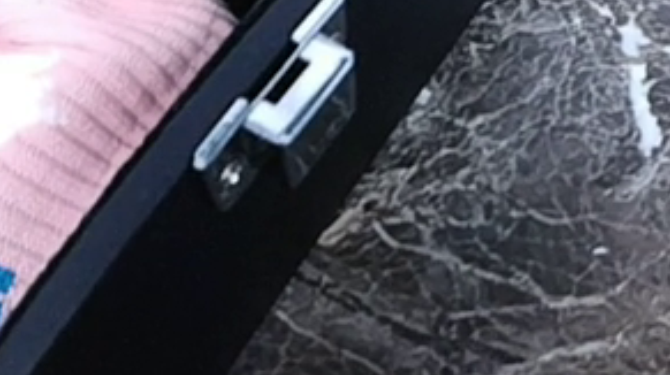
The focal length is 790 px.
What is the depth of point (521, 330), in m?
0.162
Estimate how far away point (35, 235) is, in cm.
10.6
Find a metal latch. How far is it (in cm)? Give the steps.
Location: (300, 113)
Edge pixels: (217, 201), (346, 48)
Apparent span = sqrt((346 - 217)^2 + (201 - 48)^2) = 200 px
Real span ≈ 2.6 cm
Depth = focal length * real span / apparent span = 790 * 2.6 / 200 = 10.3 cm
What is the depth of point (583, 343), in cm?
16.2
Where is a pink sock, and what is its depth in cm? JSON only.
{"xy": [90, 33], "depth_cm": 11.7}
